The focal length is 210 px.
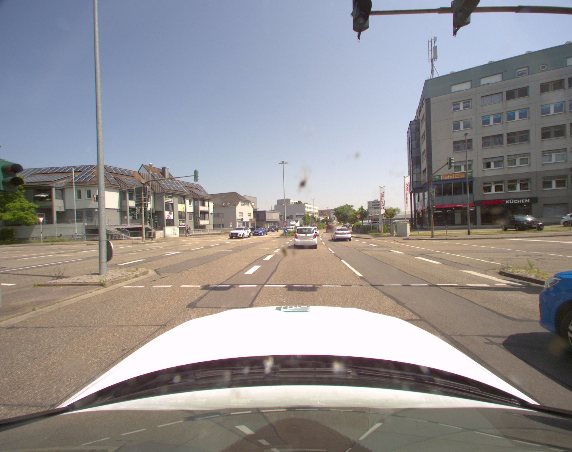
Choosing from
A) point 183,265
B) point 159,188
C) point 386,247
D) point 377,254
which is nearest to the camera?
point 183,265

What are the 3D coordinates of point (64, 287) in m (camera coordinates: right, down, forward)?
(-5.81, 1.60, 5.53)

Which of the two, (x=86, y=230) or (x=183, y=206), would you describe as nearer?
(x=86, y=230)

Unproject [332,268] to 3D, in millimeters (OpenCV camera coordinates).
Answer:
(1562, 1572, 7776)

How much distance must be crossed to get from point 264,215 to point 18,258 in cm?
6627

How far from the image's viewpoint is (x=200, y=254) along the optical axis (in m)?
12.1

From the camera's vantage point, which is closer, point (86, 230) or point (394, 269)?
point (394, 269)

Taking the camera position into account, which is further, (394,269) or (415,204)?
(415,204)

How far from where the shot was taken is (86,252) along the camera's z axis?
14147 millimetres

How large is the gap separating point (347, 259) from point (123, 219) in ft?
122

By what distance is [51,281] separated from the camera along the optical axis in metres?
6.50

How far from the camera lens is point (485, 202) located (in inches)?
1198

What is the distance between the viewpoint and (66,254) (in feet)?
43.4

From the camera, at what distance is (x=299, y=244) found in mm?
14174

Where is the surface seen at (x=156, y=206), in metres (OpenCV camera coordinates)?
(-23.85, -3.28, 38.11)

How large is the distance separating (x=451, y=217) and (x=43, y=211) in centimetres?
6278

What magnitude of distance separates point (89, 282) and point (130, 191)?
118ft

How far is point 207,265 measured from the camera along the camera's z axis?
8787mm

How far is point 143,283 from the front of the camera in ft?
19.8

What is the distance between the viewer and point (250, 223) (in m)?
69.7

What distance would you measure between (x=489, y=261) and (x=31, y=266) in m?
18.9

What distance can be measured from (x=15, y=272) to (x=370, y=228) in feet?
126

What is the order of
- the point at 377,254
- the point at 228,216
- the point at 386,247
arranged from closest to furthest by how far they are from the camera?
the point at 377,254 → the point at 386,247 → the point at 228,216
